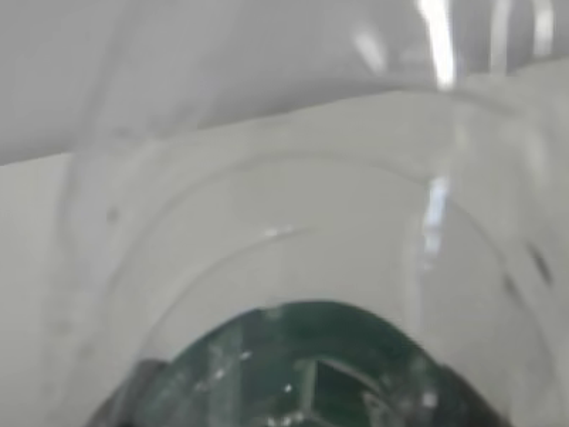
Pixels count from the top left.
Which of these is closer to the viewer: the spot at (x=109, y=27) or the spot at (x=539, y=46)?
Between the spot at (x=109, y=27) and the spot at (x=539, y=46), the one closer to the camera is the spot at (x=109, y=27).
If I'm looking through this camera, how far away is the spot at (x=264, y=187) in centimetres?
The z-distance from the camera to the spot at (x=264, y=187) is 28.2 cm.
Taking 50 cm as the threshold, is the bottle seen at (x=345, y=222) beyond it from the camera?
No.
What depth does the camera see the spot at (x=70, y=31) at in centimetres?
Seen from the camera, the spot at (x=70, y=31) lies at a depth of 27.1 cm.
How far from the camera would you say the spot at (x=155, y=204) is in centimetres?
The spot at (x=155, y=204) is at a depth of 26.8 cm.
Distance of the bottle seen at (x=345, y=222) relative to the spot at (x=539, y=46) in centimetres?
From the spot at (x=539, y=46) to the bottle seen at (x=345, y=222) it is 24.9 cm.
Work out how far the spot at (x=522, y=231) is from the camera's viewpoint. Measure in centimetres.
From the lens, the spot at (x=522, y=231) is about 27.1 cm away.
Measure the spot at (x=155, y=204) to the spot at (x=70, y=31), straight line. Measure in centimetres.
Measured in 3D, the distance from the spot at (x=155, y=204) to the spot at (x=70, y=31) is 7.5 cm.
